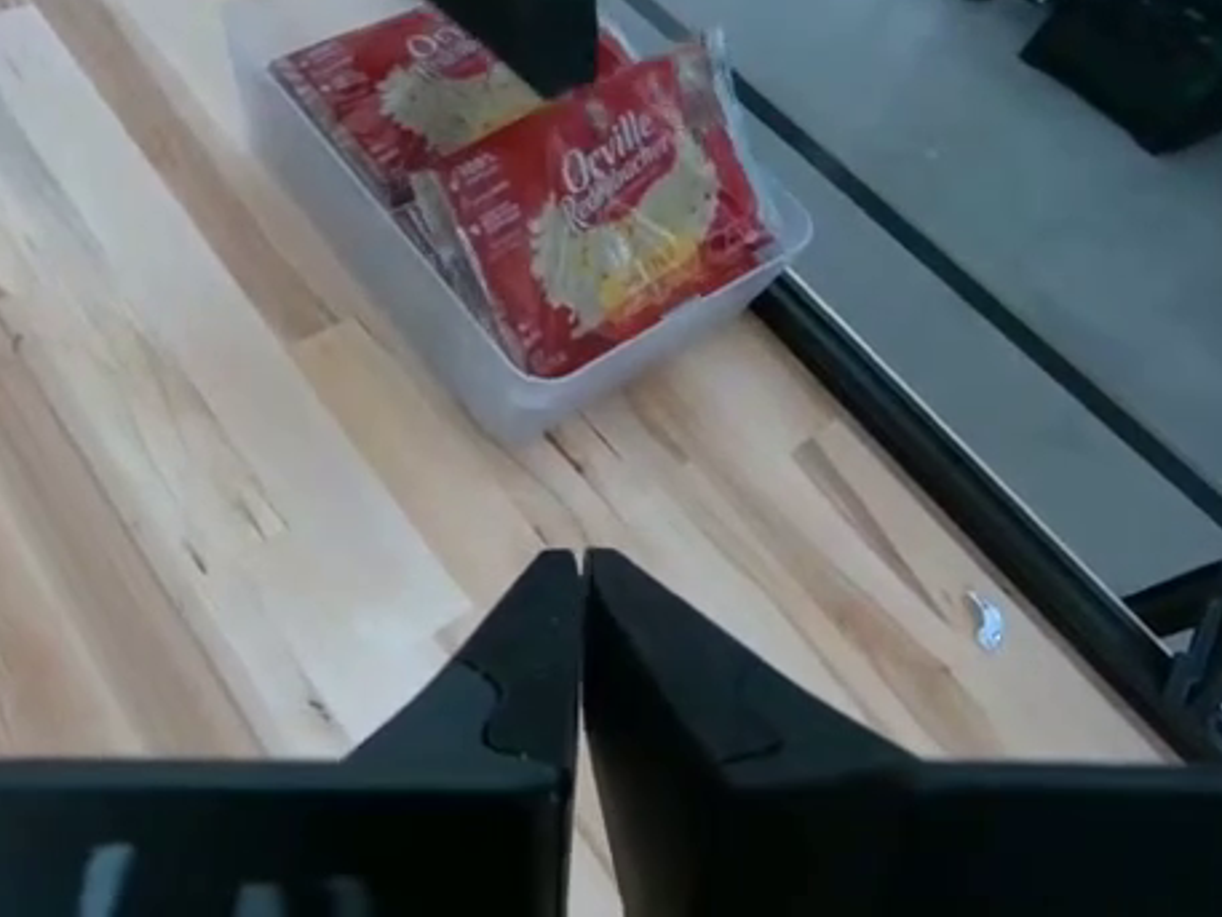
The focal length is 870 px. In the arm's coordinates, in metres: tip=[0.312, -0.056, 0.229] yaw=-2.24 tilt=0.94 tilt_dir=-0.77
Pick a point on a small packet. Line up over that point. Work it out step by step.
Small packet: at (597, 209)
Spot straight below the gripper: (422, 849)
Offset right in the image ≈ 0.064 m
Offset up in the image ≈ 0.269 m
Image right, in the arm's axes = (cos(yaw), sin(yaw)) = (cos(-2.24), sin(-2.24)) = (-0.620, -0.784)
Image up, in the arm's axes = (-sin(yaw), cos(yaw)) = (0.784, -0.620)
Move = offset right × image right + offset up × image up = 0.064 × (-0.620, -0.784) + 0.269 × (0.784, -0.620) = (0.171, -0.217) m
New position = tip + move = (0.312, -0.056) + (0.171, -0.217) = (0.483, -0.273) m
Distance to move = √(0.171² + (-0.217)²) = 0.276 m
Already lined up (within 0.02 m)? 0.276 ≥ 0.02, so no
